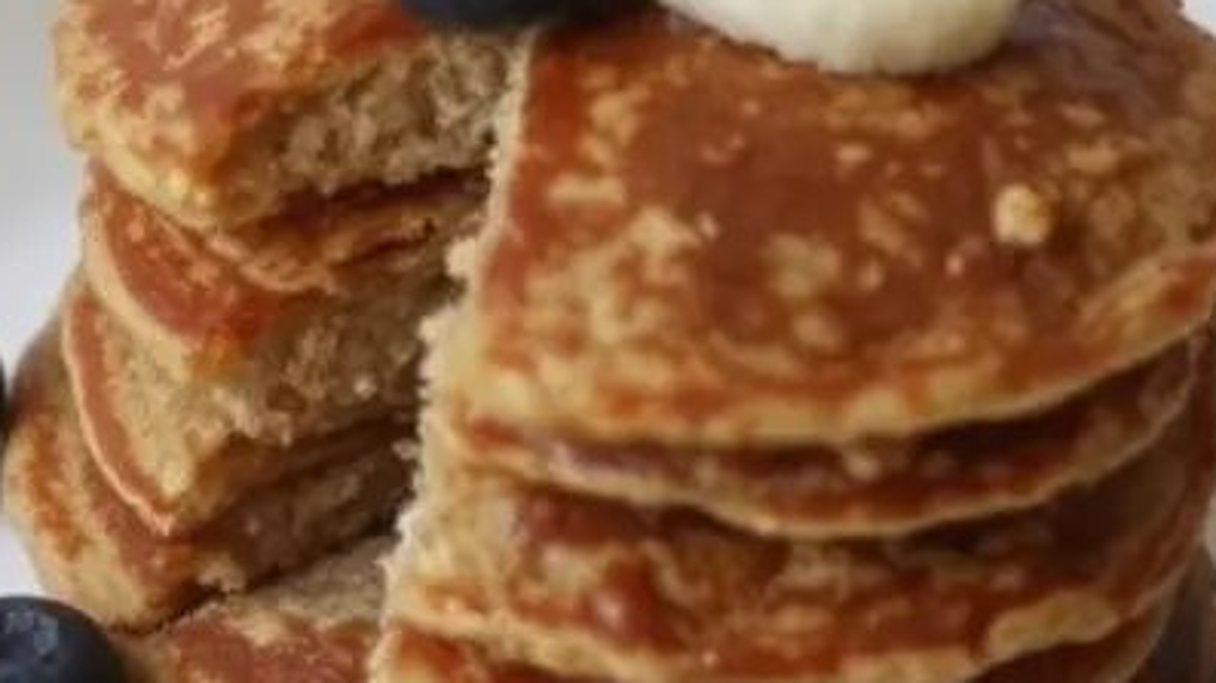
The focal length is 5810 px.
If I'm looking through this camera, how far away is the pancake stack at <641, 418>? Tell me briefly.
The estimated depth of the pancake stack at <641, 418> from the camera is 14.7 in.

